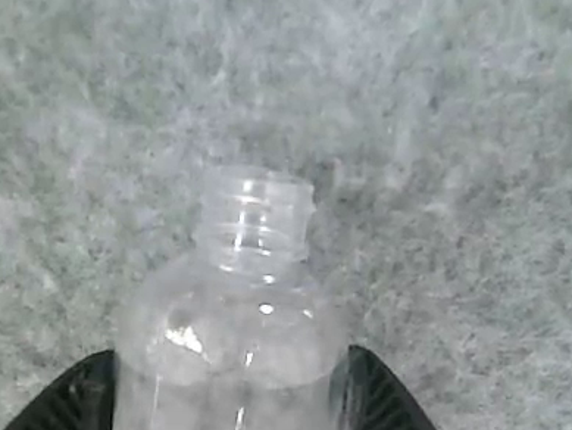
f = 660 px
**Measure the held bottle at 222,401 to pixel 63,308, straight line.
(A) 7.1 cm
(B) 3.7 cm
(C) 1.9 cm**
B

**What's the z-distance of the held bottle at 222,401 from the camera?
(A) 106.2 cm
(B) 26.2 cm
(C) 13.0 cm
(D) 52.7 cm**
C

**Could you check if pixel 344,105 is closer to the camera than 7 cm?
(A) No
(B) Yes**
A

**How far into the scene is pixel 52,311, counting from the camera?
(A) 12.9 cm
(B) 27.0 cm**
A

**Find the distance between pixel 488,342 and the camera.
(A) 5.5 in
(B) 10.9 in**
A

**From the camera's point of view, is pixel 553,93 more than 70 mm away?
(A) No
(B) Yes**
B

